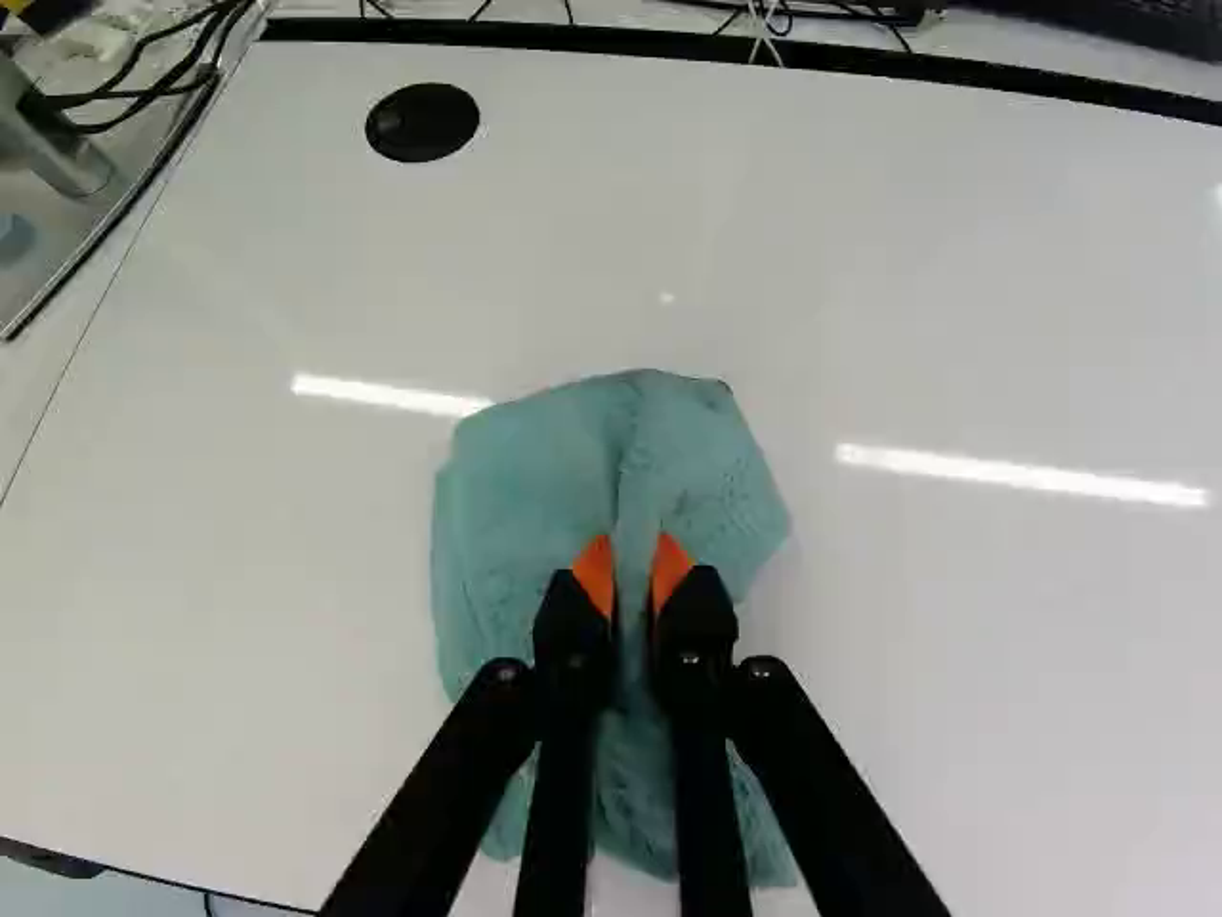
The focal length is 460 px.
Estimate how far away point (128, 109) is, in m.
0.392
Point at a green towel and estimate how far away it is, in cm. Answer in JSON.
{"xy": [526, 478], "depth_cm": 18.6}
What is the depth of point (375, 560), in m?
0.235
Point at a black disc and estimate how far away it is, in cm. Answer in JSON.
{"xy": [422, 125], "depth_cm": 34.8}
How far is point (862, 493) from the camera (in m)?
0.253
